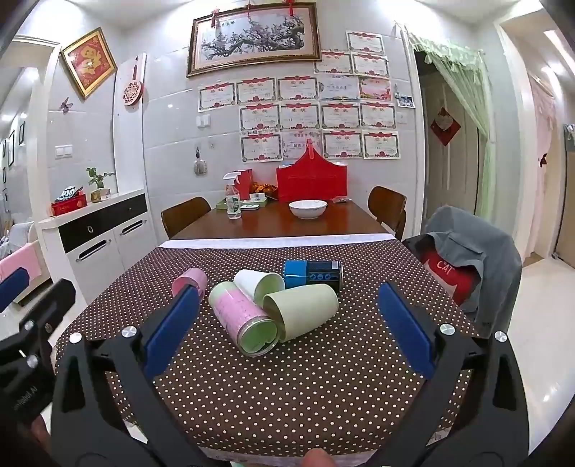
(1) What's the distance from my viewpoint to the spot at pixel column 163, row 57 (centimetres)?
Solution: 121.6 cm.
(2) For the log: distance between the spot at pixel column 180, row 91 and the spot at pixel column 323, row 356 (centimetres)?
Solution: 179.8 cm.
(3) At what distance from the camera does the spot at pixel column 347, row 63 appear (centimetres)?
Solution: 123.4 cm.
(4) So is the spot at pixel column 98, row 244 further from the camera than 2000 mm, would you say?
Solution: No.
